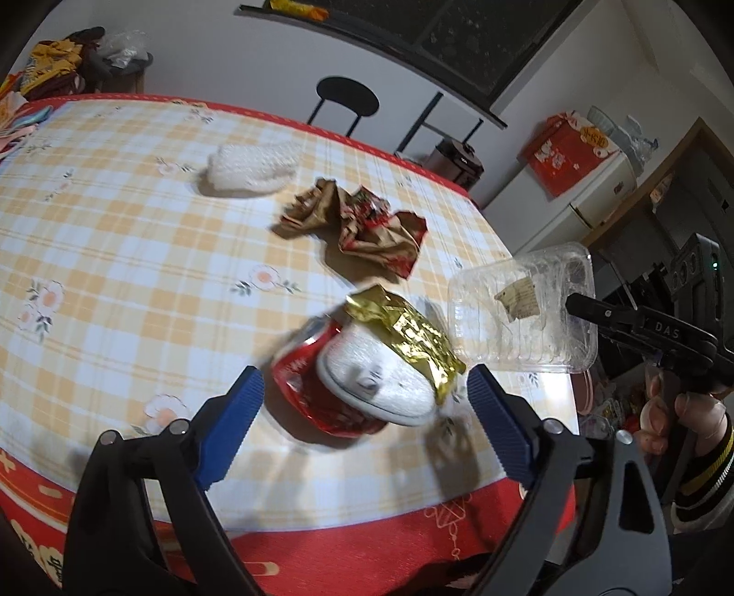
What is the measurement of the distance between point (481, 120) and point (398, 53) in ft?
2.164

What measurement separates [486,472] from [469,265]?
338 mm

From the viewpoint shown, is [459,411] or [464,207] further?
[464,207]

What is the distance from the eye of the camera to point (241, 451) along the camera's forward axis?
174 millimetres

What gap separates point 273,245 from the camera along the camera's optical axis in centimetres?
29.5

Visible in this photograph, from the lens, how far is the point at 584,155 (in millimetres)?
1127

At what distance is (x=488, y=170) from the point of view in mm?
1691

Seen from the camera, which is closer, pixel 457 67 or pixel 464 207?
pixel 464 207

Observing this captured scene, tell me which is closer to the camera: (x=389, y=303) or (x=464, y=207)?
(x=389, y=303)

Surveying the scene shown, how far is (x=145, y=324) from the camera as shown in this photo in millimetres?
183

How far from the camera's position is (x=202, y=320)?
0.214 m

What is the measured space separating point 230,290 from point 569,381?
530 mm

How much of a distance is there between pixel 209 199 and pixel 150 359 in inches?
7.90

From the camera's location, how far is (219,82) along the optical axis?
82.6cm

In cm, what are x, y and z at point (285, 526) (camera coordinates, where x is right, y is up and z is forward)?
(-6.3, -17.6, 15.3)

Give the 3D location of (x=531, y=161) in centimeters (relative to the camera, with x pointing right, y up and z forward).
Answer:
(105.3, 85.8, 145.5)

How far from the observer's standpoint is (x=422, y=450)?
0.244 metres

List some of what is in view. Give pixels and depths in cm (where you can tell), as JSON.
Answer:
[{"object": "gold foil wrapper", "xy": [404, 326], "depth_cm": 23.3}, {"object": "black chair", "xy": [347, 103], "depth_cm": 85.1}, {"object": "crushed can", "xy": [367, 385], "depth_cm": 16.1}, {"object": "checked tablecloth", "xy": [115, 275]}, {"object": "white bubble-wrap wad", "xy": [253, 168], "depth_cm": 28.8}]
